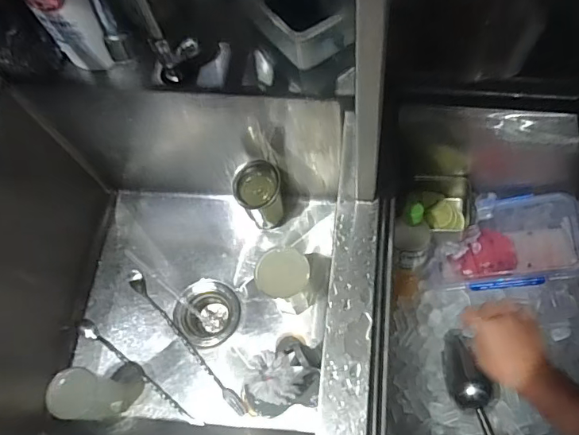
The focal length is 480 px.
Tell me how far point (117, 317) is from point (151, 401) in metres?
0.15

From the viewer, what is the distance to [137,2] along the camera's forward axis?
0.56m

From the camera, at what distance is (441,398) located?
2.482 ft

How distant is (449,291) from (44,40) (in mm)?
697

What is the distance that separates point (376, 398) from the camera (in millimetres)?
492

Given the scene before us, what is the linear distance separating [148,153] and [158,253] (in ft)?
0.68

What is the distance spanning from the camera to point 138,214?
925mm

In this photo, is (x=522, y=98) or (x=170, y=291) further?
(x=170, y=291)

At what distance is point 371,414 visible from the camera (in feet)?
1.57

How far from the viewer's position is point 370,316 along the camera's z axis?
0.50 metres

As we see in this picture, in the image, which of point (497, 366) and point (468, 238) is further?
point (468, 238)

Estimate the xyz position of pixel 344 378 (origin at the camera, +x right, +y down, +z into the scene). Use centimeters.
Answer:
(5.7, 16.4, 48.5)

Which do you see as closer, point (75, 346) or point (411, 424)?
point (411, 424)

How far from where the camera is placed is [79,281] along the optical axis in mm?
868

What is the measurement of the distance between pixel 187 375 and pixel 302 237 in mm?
296

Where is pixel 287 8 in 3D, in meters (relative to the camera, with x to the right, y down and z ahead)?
(-0.001, -0.259, 0.618)

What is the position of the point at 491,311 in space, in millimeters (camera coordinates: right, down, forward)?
(241, 112, 551)

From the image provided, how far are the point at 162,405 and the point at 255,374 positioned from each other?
22.1 cm

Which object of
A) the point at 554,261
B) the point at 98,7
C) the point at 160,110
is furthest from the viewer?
the point at 160,110

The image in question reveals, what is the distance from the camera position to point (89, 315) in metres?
0.86

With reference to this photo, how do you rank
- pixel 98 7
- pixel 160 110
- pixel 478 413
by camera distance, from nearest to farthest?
1. pixel 98 7
2. pixel 478 413
3. pixel 160 110

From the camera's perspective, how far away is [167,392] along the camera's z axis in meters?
0.80

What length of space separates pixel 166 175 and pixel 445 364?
63.7cm
